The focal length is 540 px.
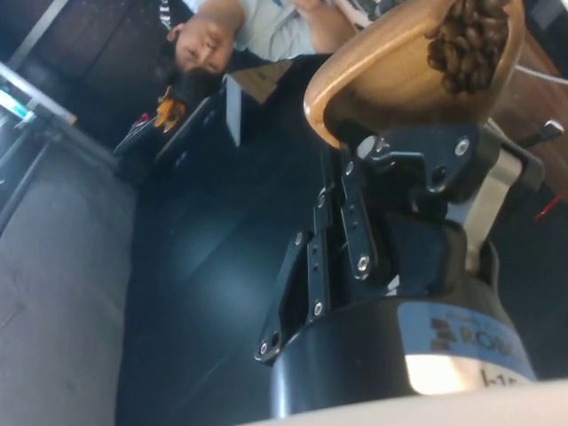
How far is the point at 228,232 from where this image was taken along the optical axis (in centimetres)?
266.0

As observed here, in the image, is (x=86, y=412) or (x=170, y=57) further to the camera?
(x=86, y=412)

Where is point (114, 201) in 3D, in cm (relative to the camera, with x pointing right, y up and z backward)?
(-117.0, 14.1, -371.5)

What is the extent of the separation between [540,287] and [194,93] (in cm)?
115.0

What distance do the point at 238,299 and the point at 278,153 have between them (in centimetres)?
88.3

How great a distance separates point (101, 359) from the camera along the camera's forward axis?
8.388ft

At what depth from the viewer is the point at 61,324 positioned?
2507mm

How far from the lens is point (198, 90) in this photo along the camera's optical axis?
5.672 ft

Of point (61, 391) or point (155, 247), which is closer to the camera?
point (61, 391)

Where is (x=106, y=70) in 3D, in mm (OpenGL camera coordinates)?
(-1158, 986, -3526)

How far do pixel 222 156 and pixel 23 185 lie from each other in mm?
1122

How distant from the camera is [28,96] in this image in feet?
11.46

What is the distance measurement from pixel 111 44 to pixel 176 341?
6.683 feet

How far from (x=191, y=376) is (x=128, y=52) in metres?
2.23

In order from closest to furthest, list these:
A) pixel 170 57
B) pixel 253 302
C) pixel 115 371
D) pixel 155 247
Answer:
pixel 170 57 < pixel 253 302 < pixel 115 371 < pixel 155 247

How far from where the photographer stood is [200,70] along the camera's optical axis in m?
1.68

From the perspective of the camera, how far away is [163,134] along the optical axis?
4.00 meters

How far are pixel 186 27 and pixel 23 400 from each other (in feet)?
4.94

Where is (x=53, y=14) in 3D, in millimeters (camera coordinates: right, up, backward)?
(-1407, 1262, -3302)

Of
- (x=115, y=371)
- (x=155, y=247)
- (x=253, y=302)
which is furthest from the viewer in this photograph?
(x=155, y=247)

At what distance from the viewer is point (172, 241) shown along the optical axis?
10.012 ft

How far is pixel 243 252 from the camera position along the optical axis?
2445mm
